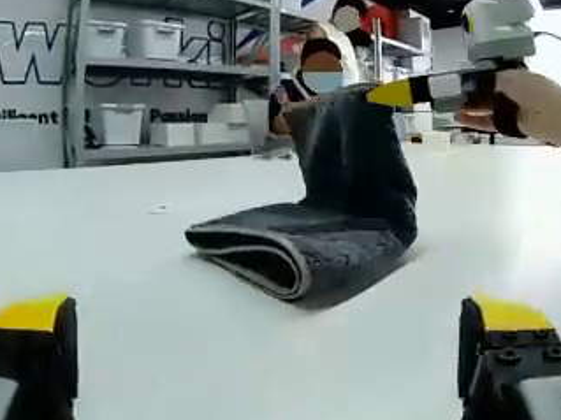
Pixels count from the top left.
- Compute the depth of point (88, 113) in camera coordinates.
- Close to 8.5 ft.
- What's the spatial distance between point (88, 113) and point (148, 62)?
- Roughly 2.7 ft in a straight line.
- I'd like the distance from the camera to point (120, 220).
- Looks like 1.7 ft.
- Checking: how far is point (148, 62) from my camera right now?
- Maybe 7.0 ft.
- Please determine whether point (48, 113) is closer to the camera than point (64, 199). Return a boolean.
- False
- Estimate how far point (48, 113) lies from point (368, 417) in the physical scene.
- My estimate is 9.6 ft.
- Range to point (335, 71)?
- I'd estimate 6.0 ft.
